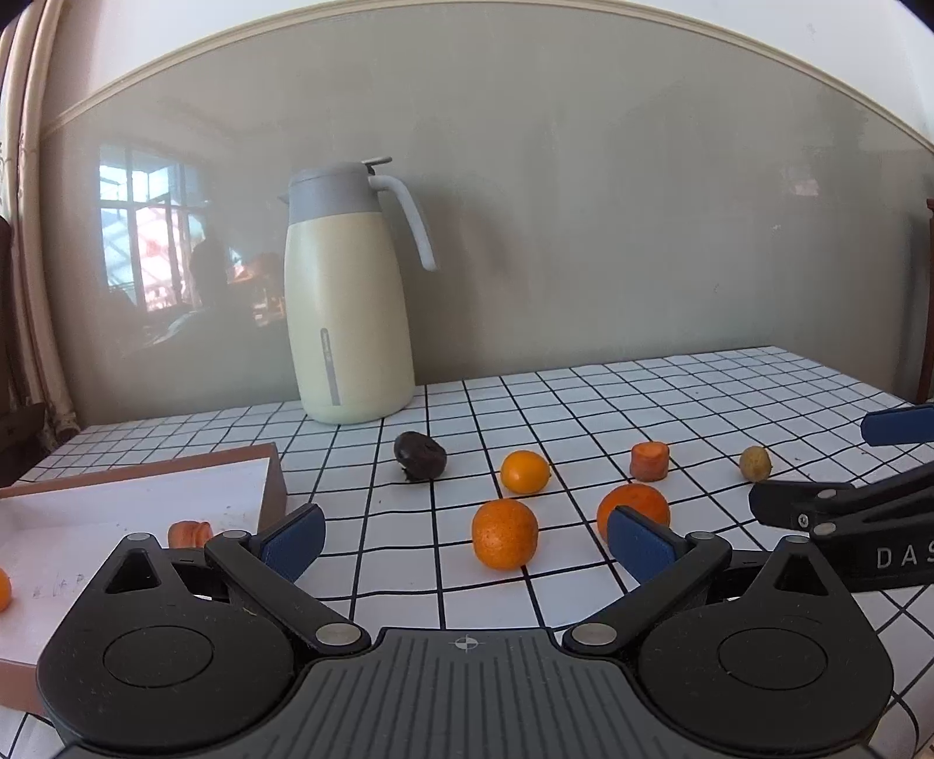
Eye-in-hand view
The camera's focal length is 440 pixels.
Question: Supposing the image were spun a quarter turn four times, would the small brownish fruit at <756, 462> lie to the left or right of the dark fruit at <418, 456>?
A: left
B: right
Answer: B

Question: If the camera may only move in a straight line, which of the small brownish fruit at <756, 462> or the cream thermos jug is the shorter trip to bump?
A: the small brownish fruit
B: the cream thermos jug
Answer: A

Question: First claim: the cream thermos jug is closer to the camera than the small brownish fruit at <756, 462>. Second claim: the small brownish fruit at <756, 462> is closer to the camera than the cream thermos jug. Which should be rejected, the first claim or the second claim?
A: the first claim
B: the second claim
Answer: A

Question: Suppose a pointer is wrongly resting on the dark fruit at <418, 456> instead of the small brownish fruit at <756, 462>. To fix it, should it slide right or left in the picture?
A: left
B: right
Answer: B

